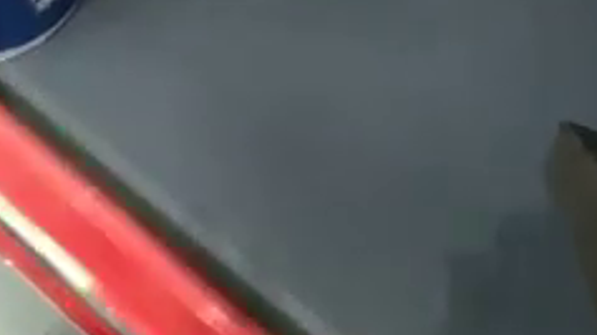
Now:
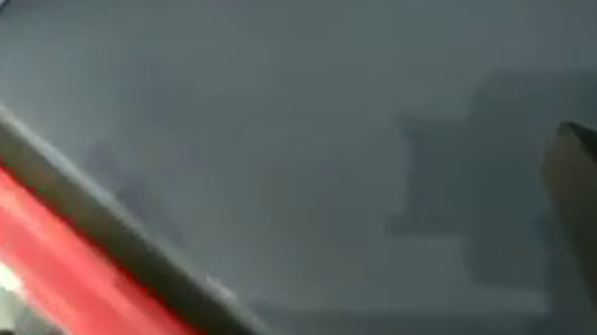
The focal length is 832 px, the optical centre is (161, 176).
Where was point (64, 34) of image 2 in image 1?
[100, 55]
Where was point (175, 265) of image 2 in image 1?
[175, 221]
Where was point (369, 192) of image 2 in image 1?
[321, 172]
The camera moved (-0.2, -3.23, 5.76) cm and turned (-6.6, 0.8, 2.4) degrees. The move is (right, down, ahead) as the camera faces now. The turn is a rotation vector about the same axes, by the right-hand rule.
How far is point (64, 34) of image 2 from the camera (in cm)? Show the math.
In image 1: (100, 55)
Lens distortion: small
With the camera's turn undone = (100, 55) rotated by (6.6, -0.8, -2.4) degrees = (80, -42)
Shift in y = -42 − 34 = -76 px
Pixels from centre = -42 − 176 = -218 px
Depth = (focal length × move down − pixels from centre × move ahead) / shift = (832 × (-3.23) − (-218) × 5.76) / (-76) = (-2687.36 − (-1255.68)) / (-76) = -1431.68 / (-76) = 18.8 cm
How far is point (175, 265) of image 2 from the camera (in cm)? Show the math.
In image 1: (175, 221)
Lens distortion: small
With the camera's turn undone = (175, 221) rotated by (6.6, -0.8, -2.4) degrees = (163, 125)
Shift in y = 125 − 265 = -140 px
Pixels from centre = 125 − 176 = -51 px
Depth = (focal length × move down − pixels from centre × move ahead) / shift = (832 × (-3.23) − (-51) × 5.76) / (-140) = (-2687.36 − (-293.76)) / (-140) = -2393.6 / (-140) = 17.1 cm
